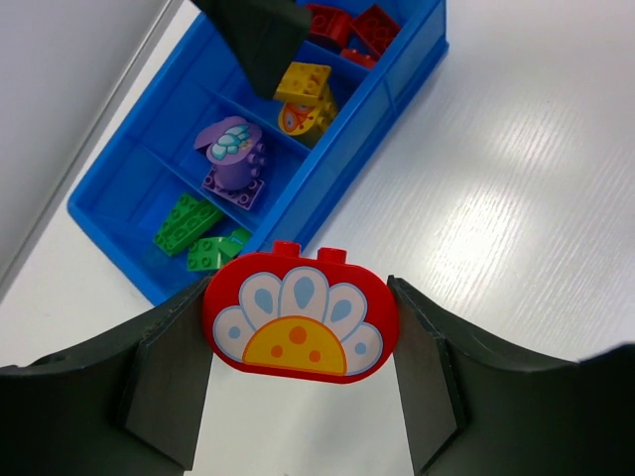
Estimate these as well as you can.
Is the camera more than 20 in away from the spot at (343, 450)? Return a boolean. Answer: False
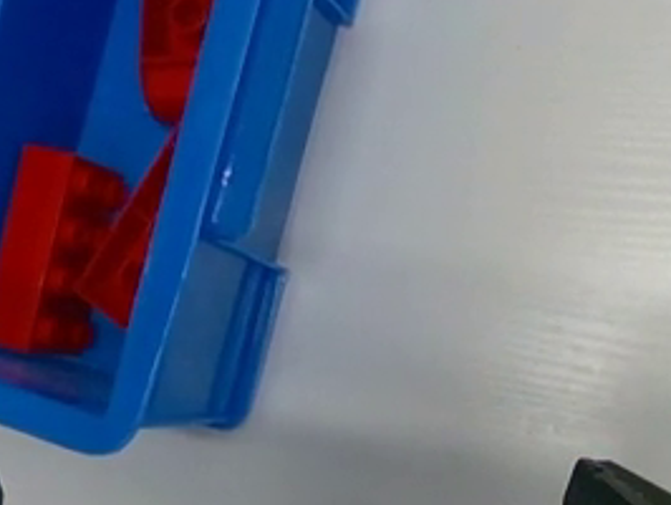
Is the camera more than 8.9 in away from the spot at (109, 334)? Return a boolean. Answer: True
